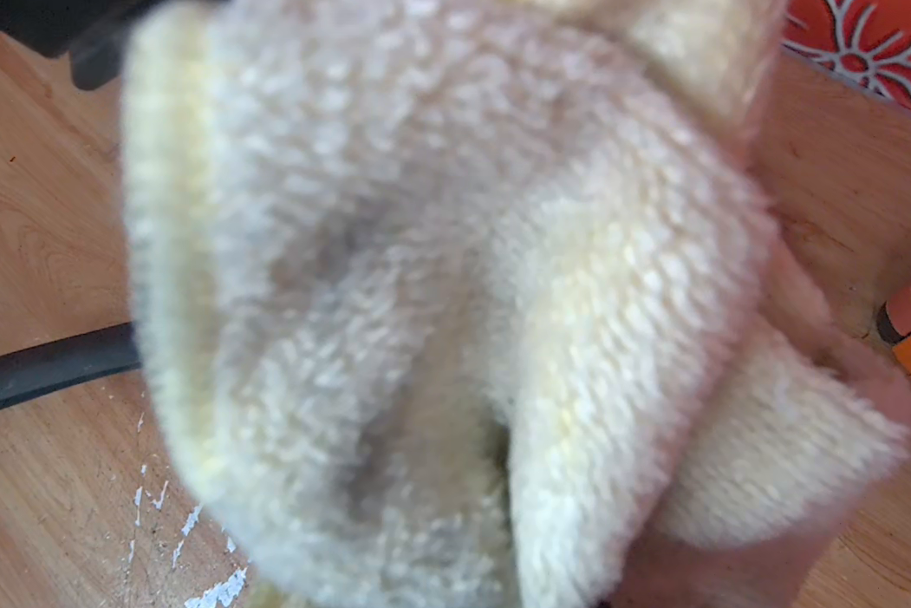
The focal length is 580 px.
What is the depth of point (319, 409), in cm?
6.1
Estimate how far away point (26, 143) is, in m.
0.529
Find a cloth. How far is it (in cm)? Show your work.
Location: (496, 261)
Edges: (137, 341), (765, 200)
Apparent span = sqrt((765 - 137)^2 + (341 - 200)^2) = 644 px
Physical span: about 6.5 cm
Distance from the camera = focal length * physical span / apparent span = 580 * 6.5 / 644 = 5.9 cm
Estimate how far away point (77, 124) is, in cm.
53.7
